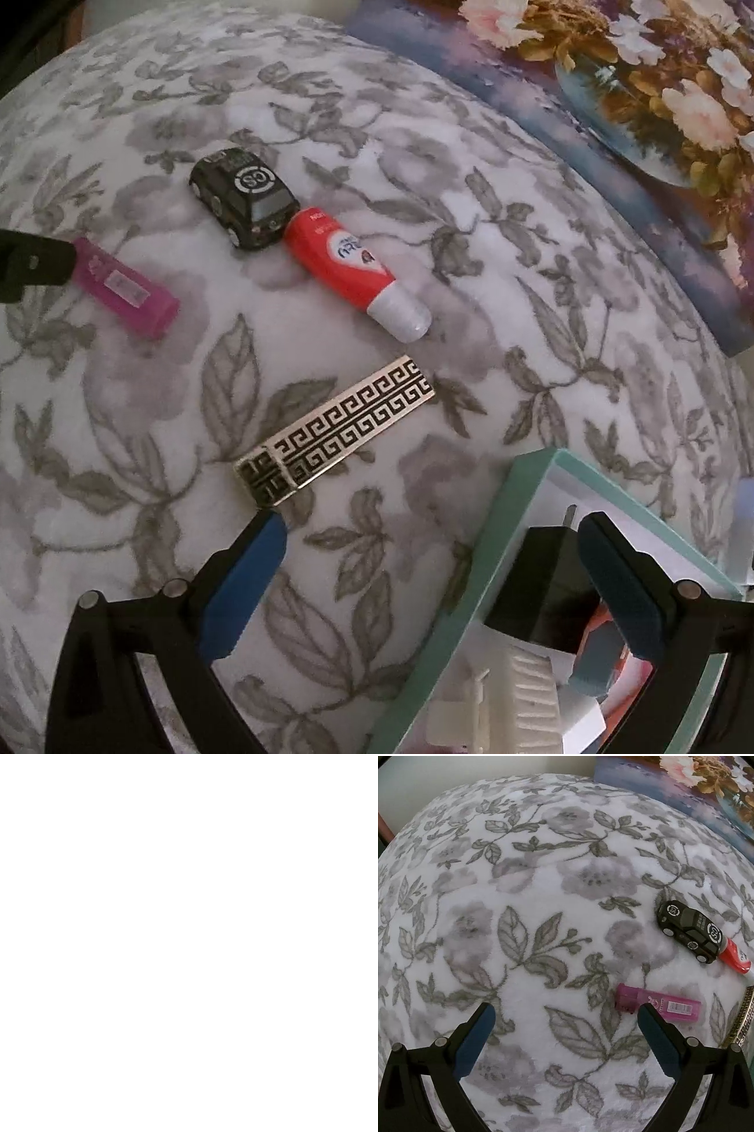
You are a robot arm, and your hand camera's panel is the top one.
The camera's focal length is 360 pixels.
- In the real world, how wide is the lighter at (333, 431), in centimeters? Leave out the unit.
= 2.1
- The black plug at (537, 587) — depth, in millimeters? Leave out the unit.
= 124
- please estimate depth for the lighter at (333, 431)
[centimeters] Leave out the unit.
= 12.9
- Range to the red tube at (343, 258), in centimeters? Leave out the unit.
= 13.1
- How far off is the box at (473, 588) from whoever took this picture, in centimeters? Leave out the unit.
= 11.8
